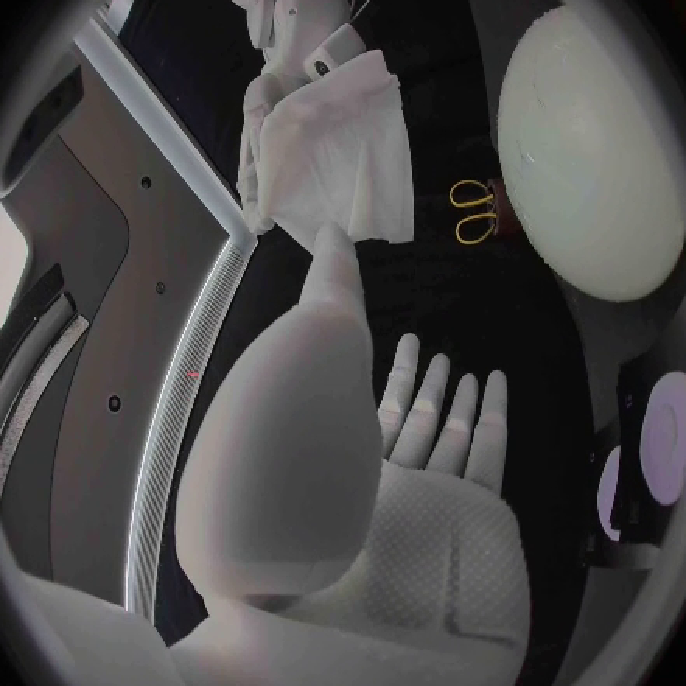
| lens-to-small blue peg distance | No small blue peg in this image. |
| yellow-handled scissors pixel | (484, 218) |
| dist the surface at (164, 487) to the surface at (154, 428) | 330 mm. |
